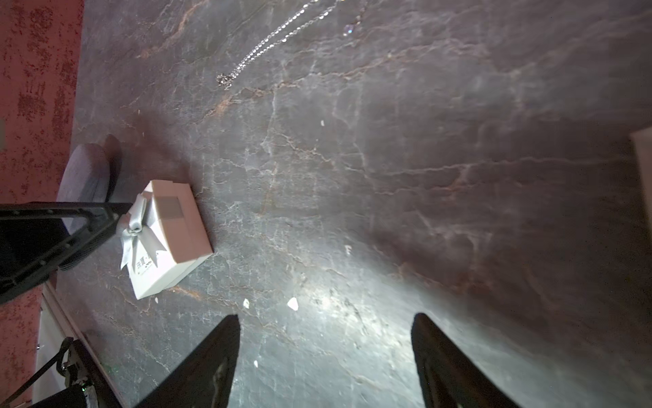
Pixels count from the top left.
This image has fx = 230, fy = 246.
the point at column 571, row 182 distance from lens:
3.8 inches
the point at column 190, row 41 depth (from camera):
9.1 inches
range to the point at column 486, row 225:
4.4 inches
measured depth of the point at column 226, row 47:
8.0 inches
the point at column 278, row 199 range from camera:
6.9 inches
sensor-to-point at column 454, row 326 distance:
4.6 inches
